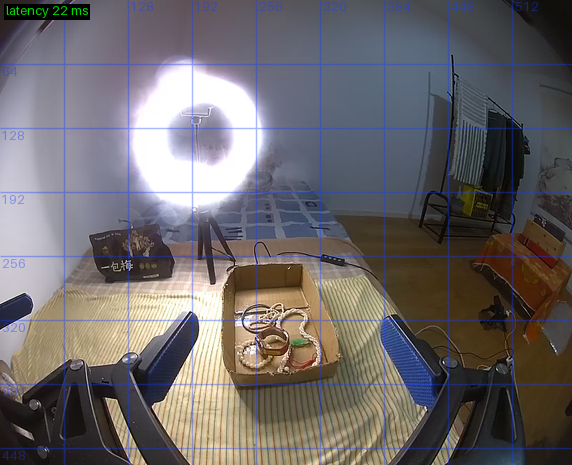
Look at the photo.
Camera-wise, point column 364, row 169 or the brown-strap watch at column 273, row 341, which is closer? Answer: The brown-strap watch at column 273, row 341.
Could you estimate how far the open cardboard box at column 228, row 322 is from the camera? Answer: 0.373 m.
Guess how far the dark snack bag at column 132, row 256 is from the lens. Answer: 0.479 m.
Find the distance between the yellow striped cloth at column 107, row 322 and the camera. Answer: 0.356 m.
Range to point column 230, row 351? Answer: 0.327 m.
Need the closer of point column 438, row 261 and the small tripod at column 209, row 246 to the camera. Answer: The small tripod at column 209, row 246.
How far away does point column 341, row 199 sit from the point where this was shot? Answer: 1.895 m.
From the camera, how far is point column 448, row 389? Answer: 0.047 m.
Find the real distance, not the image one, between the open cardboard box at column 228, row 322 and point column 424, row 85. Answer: 2.380 m.
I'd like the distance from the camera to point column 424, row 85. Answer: 1.341 m.
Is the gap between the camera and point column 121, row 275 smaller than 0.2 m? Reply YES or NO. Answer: NO.
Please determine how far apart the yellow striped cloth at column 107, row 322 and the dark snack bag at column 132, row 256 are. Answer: 0.192 m.
